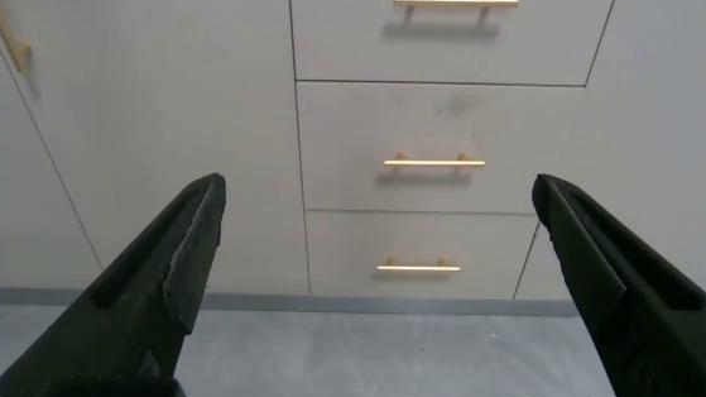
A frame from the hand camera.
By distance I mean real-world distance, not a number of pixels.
How much distance lies between the spot at pixel (x=572, y=87) and the spot at pixel (x=301, y=133), point to point?
38.4 centimeters
Depth of the spot at pixel (x=316, y=20) from the viewer?
51.0 centimeters
Tell me how far into the scene the spot at pixel (x=301, y=133) sits, measured from the camera.
60.6 centimeters
What's the spatial distance between the spot at pixel (x=46, y=149) and the spot at pixel (x=316, y=20)?
47.6 centimeters
